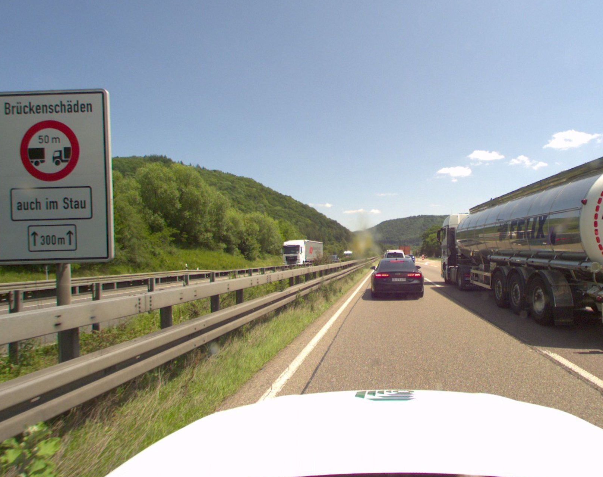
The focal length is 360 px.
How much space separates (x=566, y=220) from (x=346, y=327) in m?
4.81

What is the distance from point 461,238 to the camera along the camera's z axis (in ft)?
47.0

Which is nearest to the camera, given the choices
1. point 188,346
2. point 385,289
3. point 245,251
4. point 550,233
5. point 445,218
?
point 188,346

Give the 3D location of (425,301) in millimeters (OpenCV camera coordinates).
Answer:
(3982, 2006, 10982)

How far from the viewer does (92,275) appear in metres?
33.0

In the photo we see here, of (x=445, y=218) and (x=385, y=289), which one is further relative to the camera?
(x=445, y=218)

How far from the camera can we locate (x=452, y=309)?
9303 millimetres

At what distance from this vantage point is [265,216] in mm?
76570

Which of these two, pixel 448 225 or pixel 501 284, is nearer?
pixel 501 284

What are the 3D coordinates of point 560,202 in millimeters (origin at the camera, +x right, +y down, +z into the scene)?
(5094, -717, 6260)

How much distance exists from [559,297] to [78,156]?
25.2 feet

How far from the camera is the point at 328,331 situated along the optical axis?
7268 millimetres

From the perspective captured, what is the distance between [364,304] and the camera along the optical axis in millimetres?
10889

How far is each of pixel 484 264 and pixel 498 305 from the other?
470 cm

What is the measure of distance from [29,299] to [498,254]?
22275mm

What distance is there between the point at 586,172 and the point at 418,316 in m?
4.74

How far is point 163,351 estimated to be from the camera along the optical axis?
4.15 metres

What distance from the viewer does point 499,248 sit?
9897 mm

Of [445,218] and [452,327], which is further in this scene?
[445,218]

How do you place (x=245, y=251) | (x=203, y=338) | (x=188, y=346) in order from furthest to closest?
1. (x=245, y=251)
2. (x=203, y=338)
3. (x=188, y=346)

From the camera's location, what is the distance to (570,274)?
22.4 ft

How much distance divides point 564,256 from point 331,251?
16.6m

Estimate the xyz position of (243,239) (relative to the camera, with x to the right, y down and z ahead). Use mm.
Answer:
(-9846, 367, 70858)
